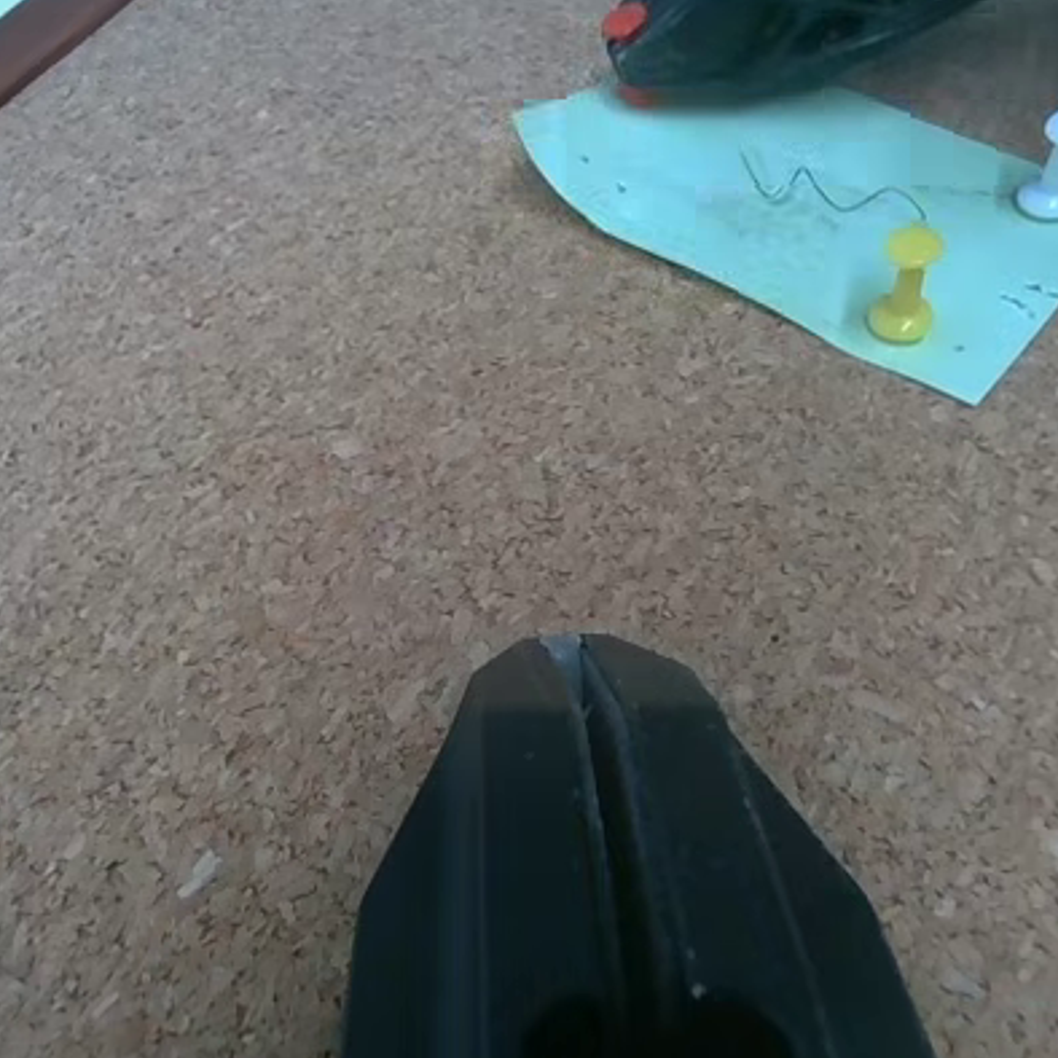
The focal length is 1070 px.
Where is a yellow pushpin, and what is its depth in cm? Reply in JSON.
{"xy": [900, 315], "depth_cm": 13.1}
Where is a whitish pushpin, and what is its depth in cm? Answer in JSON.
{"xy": [1051, 197], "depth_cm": 14.3}
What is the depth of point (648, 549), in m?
0.12
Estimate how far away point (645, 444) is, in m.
0.12
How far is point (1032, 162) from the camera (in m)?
0.15
